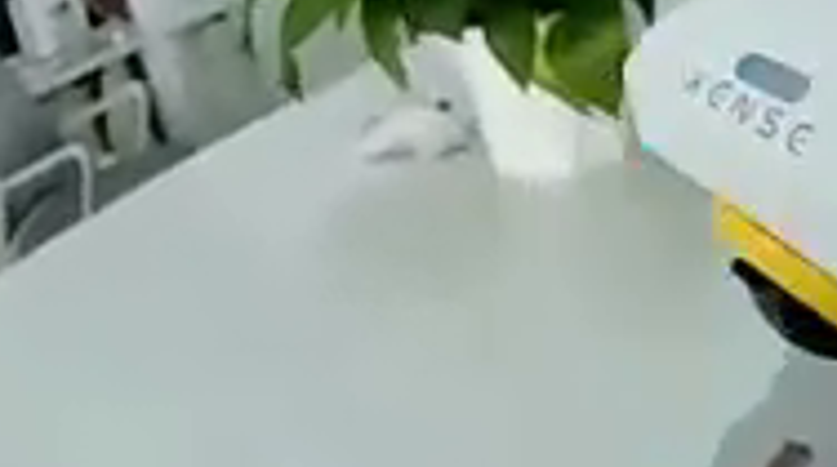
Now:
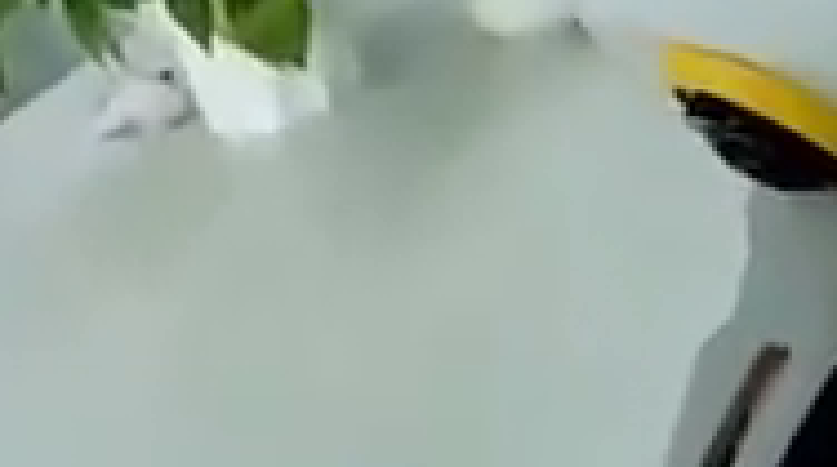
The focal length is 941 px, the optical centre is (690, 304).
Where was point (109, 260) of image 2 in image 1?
[398, 276]
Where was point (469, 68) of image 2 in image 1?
hidden
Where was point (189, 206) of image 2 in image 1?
[480, 234]
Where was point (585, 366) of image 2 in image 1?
out of view
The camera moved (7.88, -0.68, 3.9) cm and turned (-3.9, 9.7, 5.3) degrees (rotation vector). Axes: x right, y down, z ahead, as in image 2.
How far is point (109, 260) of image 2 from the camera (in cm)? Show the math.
Same point in image 1: (398, 276)
Lens distortion: too large to triangulate
Depth by eye ≈ 52.2 cm
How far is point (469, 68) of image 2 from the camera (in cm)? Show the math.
Same point in image 1: hidden, so can't triangulate
Depth by eye ≈ 67.4 cm
